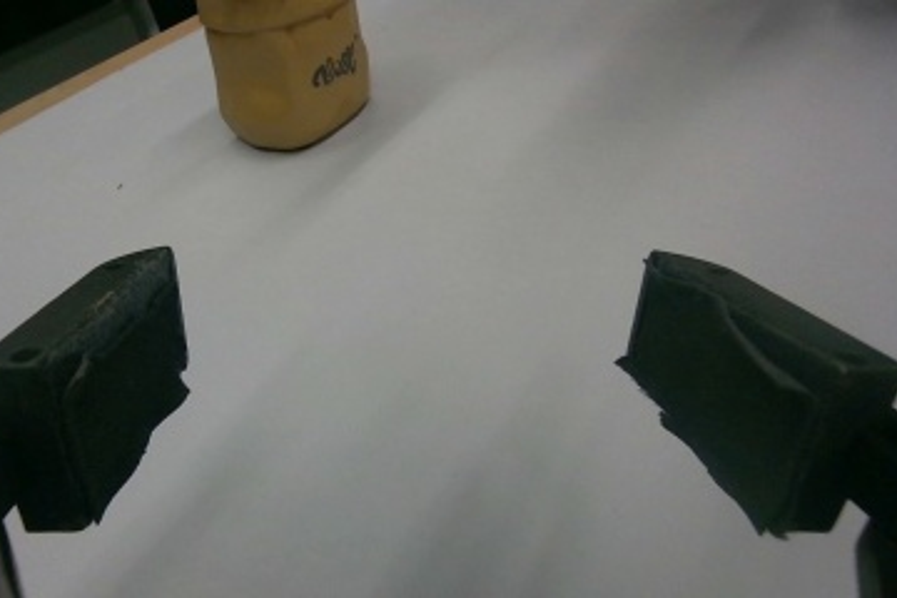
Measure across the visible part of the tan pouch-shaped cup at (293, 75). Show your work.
Physical span ≈ 7.8 cm
Opposite edges: (215, 75), (367, 75)
Span in the image = 367 − 215 = 152 px
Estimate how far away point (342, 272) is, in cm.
21.3
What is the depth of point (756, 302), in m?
0.076
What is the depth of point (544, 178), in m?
0.236
